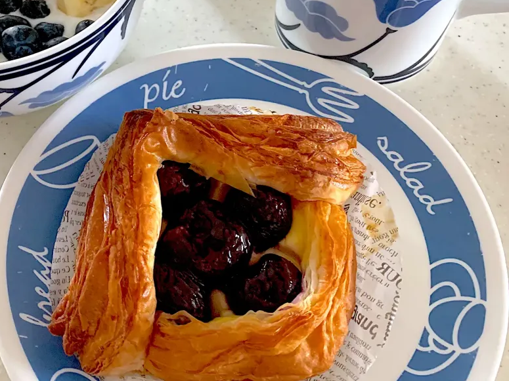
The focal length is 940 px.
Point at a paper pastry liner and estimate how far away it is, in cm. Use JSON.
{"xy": [367, 277], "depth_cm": 35.2}
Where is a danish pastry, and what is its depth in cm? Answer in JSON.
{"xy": [215, 250], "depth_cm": 34.4}
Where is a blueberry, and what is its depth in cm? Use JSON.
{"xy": [0, 28], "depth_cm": 38.0}
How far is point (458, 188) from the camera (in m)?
0.363
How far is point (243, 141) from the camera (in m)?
0.365
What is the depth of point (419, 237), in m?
0.357
